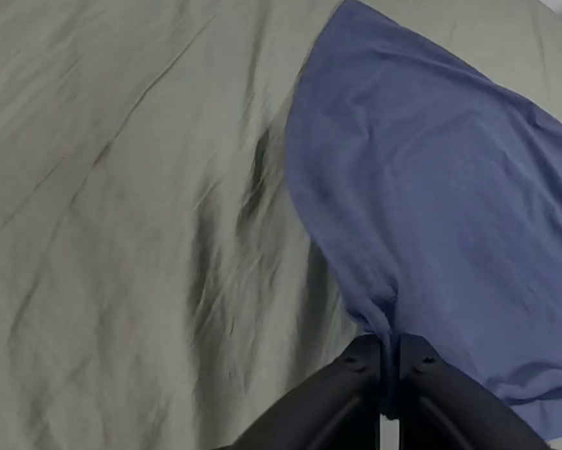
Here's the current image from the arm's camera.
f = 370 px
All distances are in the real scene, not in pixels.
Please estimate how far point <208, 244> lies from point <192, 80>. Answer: 15.7 cm
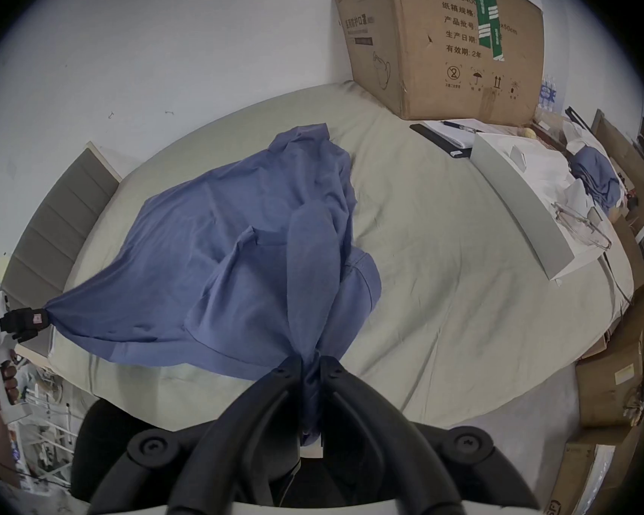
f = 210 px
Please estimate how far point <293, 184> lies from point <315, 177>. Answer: 3.9 cm
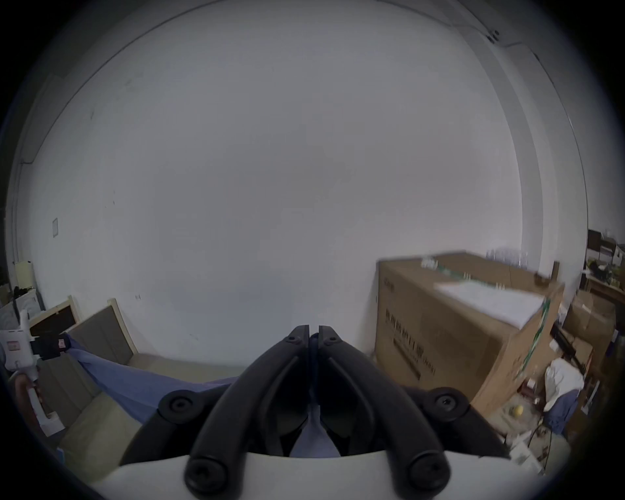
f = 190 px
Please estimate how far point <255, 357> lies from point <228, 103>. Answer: 120.7 cm
